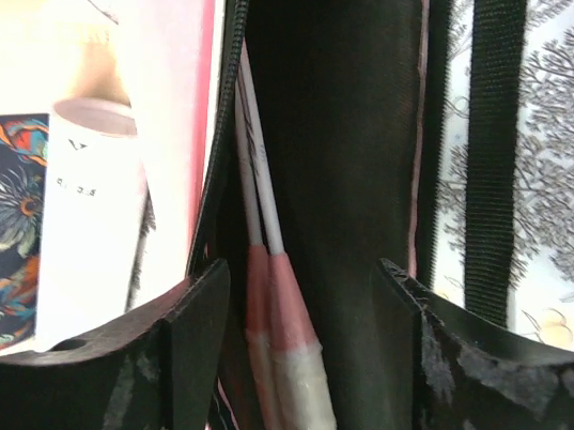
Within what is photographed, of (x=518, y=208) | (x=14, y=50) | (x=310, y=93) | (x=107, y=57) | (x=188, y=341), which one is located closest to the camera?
(x=188, y=341)

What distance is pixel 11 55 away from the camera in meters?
0.25

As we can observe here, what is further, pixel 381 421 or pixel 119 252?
pixel 119 252

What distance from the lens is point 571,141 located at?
138 mm

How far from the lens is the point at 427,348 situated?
85 millimetres

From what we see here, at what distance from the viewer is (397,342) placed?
0.11 m

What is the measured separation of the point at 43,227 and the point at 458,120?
0.27 meters

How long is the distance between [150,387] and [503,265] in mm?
135

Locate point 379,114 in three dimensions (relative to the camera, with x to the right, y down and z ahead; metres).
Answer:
(0.041, -0.044, 0.182)

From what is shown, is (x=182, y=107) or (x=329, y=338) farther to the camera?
(x=329, y=338)

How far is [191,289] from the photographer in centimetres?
11.4

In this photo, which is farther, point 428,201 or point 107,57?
point 107,57

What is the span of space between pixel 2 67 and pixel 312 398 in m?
0.26

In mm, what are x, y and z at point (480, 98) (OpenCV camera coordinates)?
(73, -44, 155)

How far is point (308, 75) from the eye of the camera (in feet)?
0.65

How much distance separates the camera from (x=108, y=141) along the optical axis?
0.25 meters

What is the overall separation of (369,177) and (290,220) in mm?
51

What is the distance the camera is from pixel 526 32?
0.14 m

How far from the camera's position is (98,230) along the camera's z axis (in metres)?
0.27

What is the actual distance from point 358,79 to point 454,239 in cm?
8.1

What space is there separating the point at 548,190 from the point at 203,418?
0.449 feet

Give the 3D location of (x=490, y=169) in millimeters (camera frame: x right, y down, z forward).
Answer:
(77, -17, 157)

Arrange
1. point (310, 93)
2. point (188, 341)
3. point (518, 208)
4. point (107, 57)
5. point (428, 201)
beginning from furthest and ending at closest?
point (107, 57) → point (310, 93) → point (428, 201) → point (518, 208) → point (188, 341)
